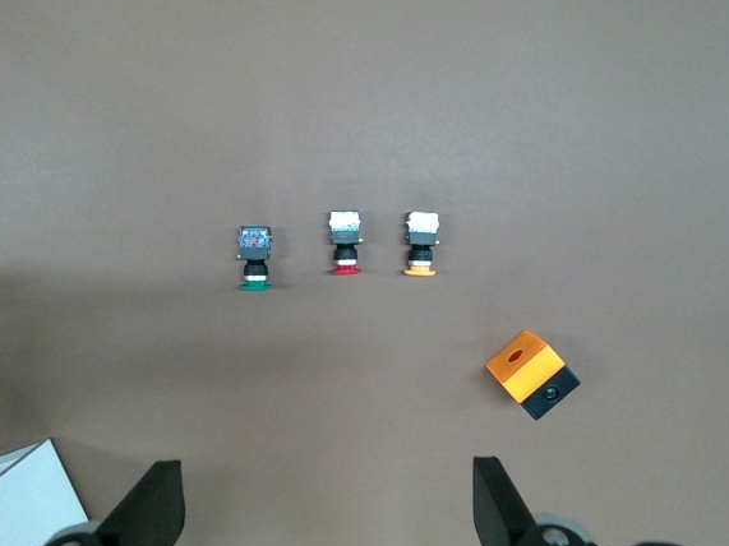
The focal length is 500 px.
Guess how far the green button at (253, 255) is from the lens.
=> The green button at (253, 255) sits about 594 mm away.
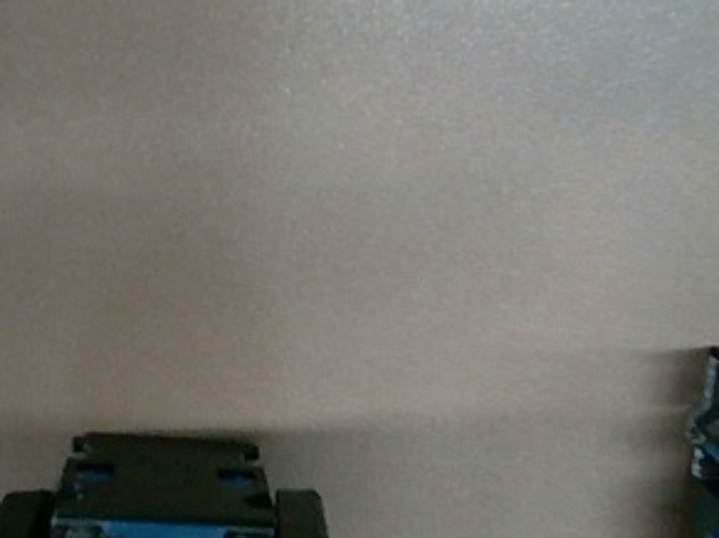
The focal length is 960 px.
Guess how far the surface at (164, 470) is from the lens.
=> The surface at (164, 470) sits about 154 mm away.
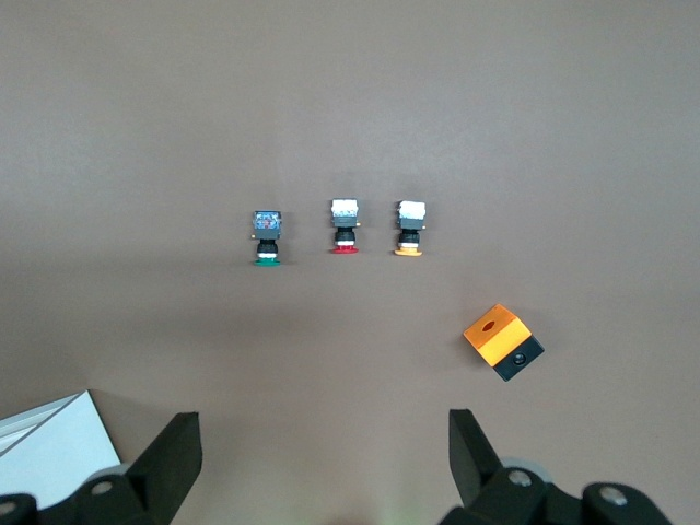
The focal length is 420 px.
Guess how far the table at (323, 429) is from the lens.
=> The table at (323, 429) sits about 676 mm away.
